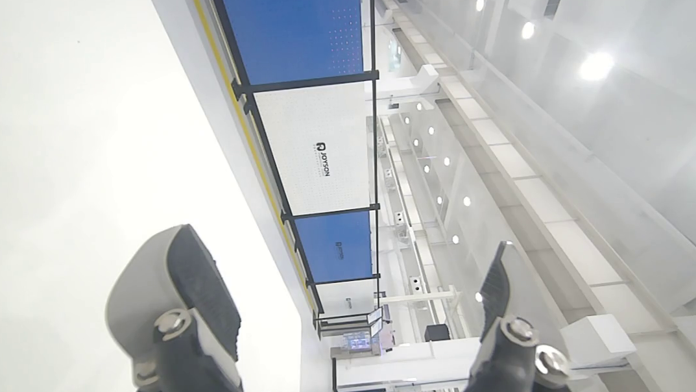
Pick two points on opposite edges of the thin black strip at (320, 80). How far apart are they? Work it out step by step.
Real size ≈ 98.5 cm
Edges: (241, 90), (379, 73)
Size in the image = √((379 − 241)² + (90 − 73)²) = 139 px
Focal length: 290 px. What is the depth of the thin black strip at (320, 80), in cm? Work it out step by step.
Depth = focal length × real size ÷ size in the image = 290 × 98.5 ÷ 139 = 205.5 cm
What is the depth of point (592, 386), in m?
3.49
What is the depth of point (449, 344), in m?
4.64
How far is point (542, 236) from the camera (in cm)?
425.7
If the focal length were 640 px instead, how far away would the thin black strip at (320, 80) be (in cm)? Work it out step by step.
Depth = focal length × real size ÷ size in the image = 640 × 98.5 ÷ 139 = 453.5 cm
